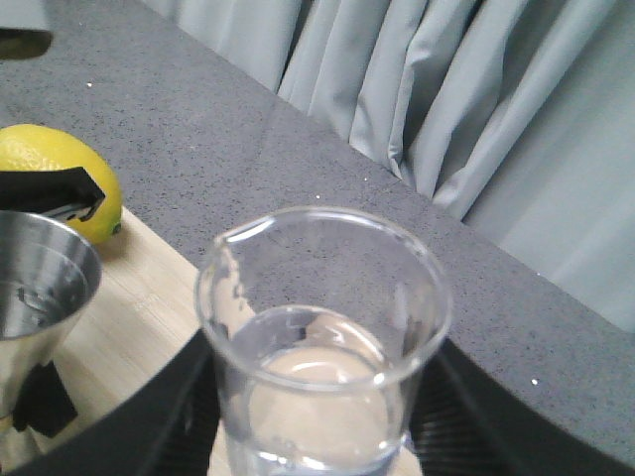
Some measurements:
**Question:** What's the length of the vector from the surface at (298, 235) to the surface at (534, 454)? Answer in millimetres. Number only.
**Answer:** 71

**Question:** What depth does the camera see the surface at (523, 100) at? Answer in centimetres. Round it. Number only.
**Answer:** 47

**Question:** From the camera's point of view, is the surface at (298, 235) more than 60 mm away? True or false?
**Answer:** True.

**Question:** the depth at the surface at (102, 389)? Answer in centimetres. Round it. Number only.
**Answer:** 25

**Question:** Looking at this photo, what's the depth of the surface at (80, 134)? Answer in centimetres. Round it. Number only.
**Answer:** 43

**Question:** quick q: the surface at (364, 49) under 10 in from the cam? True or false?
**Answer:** False.

